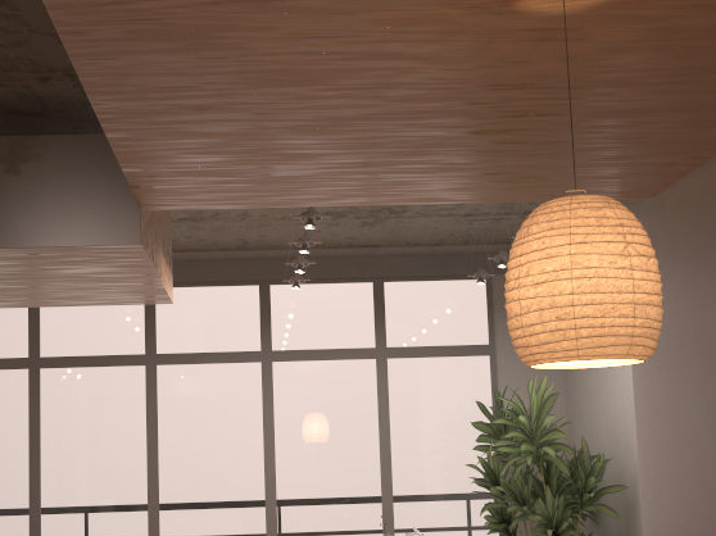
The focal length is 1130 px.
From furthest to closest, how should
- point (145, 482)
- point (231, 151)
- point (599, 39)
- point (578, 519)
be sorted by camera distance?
point (145, 482) > point (578, 519) > point (231, 151) > point (599, 39)

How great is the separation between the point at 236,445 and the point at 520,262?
7.15 metres

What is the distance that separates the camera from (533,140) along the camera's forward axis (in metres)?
4.69

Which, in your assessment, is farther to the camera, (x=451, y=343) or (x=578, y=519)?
(x=451, y=343)

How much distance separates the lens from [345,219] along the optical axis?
354 inches

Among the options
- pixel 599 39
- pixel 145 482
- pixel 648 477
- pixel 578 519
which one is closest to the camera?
pixel 599 39

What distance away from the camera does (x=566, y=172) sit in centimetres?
525

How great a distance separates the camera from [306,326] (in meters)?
10.1

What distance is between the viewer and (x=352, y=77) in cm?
382

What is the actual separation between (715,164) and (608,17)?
74.2 inches

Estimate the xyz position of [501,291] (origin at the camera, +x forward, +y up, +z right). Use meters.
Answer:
(10.27, -0.22, 1.28)

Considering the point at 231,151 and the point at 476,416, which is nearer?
the point at 231,151

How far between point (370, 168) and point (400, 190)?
46cm

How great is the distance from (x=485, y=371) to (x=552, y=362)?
7.24 m

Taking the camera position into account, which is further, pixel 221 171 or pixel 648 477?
pixel 648 477

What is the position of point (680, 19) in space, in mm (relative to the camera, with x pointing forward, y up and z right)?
(3452, 734, 955)

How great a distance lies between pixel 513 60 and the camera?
12.2 feet

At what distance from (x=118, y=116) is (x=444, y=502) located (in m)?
6.56

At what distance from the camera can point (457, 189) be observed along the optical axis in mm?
5479

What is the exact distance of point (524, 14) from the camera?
3349 millimetres

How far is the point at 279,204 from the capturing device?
5638 millimetres

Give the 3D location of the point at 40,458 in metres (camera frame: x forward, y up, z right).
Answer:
(9.65, -1.65, -2.76)

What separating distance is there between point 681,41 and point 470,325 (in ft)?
21.9
